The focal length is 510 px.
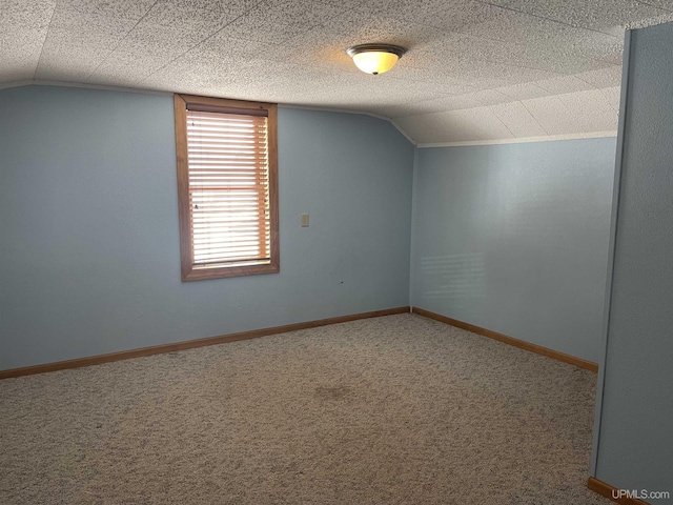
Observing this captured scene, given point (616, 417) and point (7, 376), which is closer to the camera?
point (616, 417)

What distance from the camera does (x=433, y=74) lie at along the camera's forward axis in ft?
10.1

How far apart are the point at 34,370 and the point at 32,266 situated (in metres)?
0.75

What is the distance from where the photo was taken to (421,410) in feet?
10.4

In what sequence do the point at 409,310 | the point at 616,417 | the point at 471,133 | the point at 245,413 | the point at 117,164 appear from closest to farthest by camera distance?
the point at 616,417 → the point at 245,413 → the point at 117,164 → the point at 471,133 → the point at 409,310

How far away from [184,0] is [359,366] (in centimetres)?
281

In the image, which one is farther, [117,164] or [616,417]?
[117,164]

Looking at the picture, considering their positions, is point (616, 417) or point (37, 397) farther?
point (37, 397)

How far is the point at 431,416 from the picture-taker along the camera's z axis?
309 cm

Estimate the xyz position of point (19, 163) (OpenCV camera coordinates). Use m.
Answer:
(-2.17, -0.61, 3.50)

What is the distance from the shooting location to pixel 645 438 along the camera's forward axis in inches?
85.7

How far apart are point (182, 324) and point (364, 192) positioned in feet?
6.94

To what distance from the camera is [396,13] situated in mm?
1962

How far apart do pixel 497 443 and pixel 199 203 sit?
113 inches

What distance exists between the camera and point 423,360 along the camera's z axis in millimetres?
4047

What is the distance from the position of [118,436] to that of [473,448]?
1.94 meters

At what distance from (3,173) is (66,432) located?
71.8 inches

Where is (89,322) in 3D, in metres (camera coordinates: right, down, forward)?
(-1.86, 0.53, 3.85)

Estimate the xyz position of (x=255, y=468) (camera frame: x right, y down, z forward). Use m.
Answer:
(-0.40, 1.07, 2.52)

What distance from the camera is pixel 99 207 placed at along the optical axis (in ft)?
12.4

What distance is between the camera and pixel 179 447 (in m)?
2.71

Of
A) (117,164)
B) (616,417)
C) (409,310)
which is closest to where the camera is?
(616,417)

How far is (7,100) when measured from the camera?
3412mm
